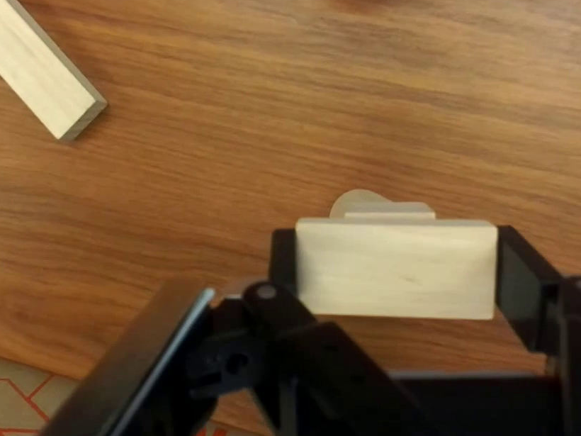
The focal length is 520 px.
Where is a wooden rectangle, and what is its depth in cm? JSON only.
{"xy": [6, 35], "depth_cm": 26.8}
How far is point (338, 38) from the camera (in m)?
0.266
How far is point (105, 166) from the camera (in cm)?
29.0
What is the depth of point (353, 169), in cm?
27.2
